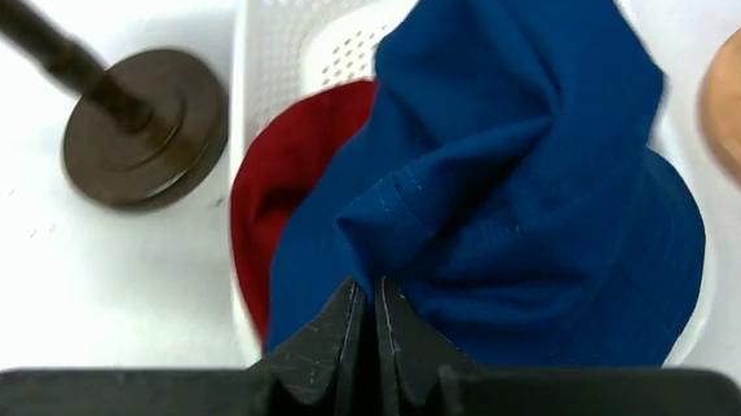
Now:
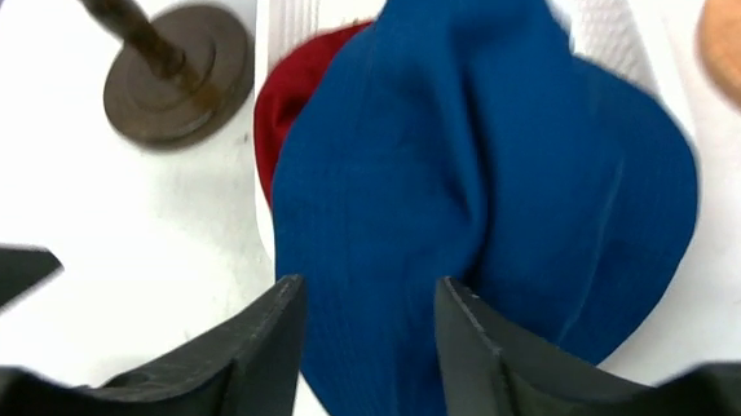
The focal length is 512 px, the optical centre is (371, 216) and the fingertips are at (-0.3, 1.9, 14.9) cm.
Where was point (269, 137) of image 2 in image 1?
[248, 242]
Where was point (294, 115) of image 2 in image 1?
[282, 214]
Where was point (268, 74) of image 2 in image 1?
[244, 148]
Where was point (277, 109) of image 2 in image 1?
[256, 203]
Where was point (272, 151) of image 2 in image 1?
[255, 262]
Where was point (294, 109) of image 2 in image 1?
[278, 201]
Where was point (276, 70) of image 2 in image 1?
[253, 148]
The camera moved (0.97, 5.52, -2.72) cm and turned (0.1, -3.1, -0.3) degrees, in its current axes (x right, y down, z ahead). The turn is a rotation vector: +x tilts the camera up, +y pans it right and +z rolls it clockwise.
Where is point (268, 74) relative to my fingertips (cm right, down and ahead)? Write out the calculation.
In image 1: (244, 148)
Lens distortion: small
With the camera's turn undone = (244, 148) rotated by (-0.1, 3.1, 0.3) degrees = (273, 149)
Disparity in y = 149 - 74 = 75 px
Pixels from centre = 149 - 216 = -67 px
Depth = (focal length * move down - pixels from centre * move ahead) / disparity = (512 * 5.52 - (-67) * (-2.72)) / 75 = (2826.24 - 182.24) / 75 = 2644 / 75 = 35.3 cm
Right of the camera = (x - centre x) * depth / focal length = (268 - 371) * 35.3 / 512 = -7.1 cm
Down from the camera = (y - centre y) * depth / focal length = (74 - 216) * 35.3 / 512 = -9.8 cm
Offset = (right, down, depth) - fingertips = (-7.1, -9.8, 35.3) - (-0.3, 1.9, 14.9) = (-6.8, -11.7, 20.4) cm
Would closing now pinch that exact spot? no
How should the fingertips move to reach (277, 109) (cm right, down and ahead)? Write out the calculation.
In image 1: (256, 203)
Lens distortion: small
With the camera's turn undone = (256, 203) rotated by (-0.1, 3.1, 0.3) degrees = (285, 204)
Disparity in y = 204 - 109 = 95 px
Pixels from centre = 204 - 216 = -12 px
Depth = (focal length * move down - pixels from centre * move ahead) / disparity = (512 * 5.52 - (-12) * (-2.72)) / 95 = (2826.24 - 32.64) / 95 = 2793.6 / 95 = 29.4 cm
Right of the camera = (x - centre x) * depth / focal length = (277 - 371) * 29.4 / 512 = -5.4 cm
Down from the camera = (y - centre y) * depth / focal length = (109 - 216) * 29.4 / 512 = -6.1 cm
Offset = (right, down, depth) - fingertips = (-5.4, -6.1, 29.4) - (-0.3, 1.9, 14.9) = (-5.1, -8.0, 14.5) cm
Would closing now pinch that exact spot? no
